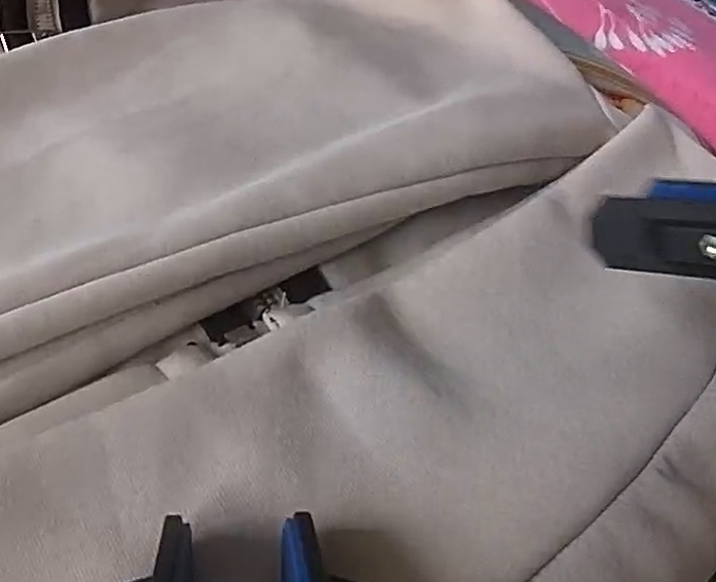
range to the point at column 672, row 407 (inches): 6.6
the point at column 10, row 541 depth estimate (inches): 4.2
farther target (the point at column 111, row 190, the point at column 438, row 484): point at column 111, row 190
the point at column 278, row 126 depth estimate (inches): 8.8
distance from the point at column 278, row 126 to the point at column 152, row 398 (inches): 4.8
